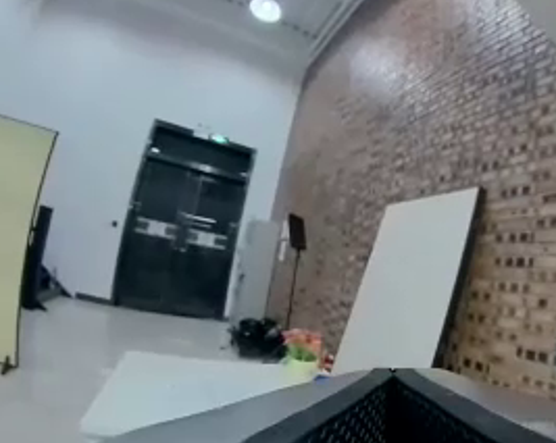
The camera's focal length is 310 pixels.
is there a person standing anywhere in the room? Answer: no, there's nobody in view.
What depth would a depth sensor at the camera report for point (357, 19), in meters? Use a full sentence. Answer: From the look of it, point (357, 19) is 4.38 m from the camera.
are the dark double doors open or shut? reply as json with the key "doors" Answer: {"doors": "shut"}
Please report the distance between the lens and the table at (175, 392). Report lengths in meters. Use a full sentence. Answer: The distance between the lens and the table at (175, 392) is 0.93 m.
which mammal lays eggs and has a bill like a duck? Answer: the platypus
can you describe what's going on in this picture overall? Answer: it's a tilted view of a large indoor room with pale walls on one side and a brick wall on the other. there are dark double doors at the back, a big white panel leaning by the bricks, and a dark stand with some clutter near it. a flat white surface sits in the foreground, and part of a yellowish panel shows on the left.
